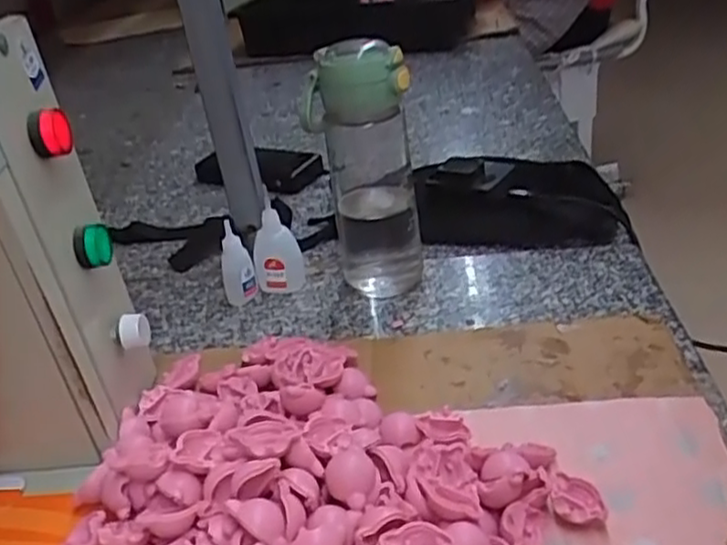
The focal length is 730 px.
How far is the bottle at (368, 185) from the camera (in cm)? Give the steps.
Edge pixels: (350, 38), (370, 297)
Real span ~ 22.3 cm
Apparent span = sqrt((370 - 350)**2 + (297 - 38)**2) = 260 px
Distance from the camera = focal length * real span / apparent span = 730 * 22.3 / 260 = 62.6 cm
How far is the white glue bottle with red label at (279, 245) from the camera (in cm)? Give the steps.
Edge pixels: (262, 184), (280, 293)
Real span ~ 10.1 cm
Apparent span = sqrt((280 - 262)**2 + (293 - 184)**2) = 110 px
Distance from the camera = focal length * real span / apparent span = 730 * 10.1 / 110 = 67.0 cm
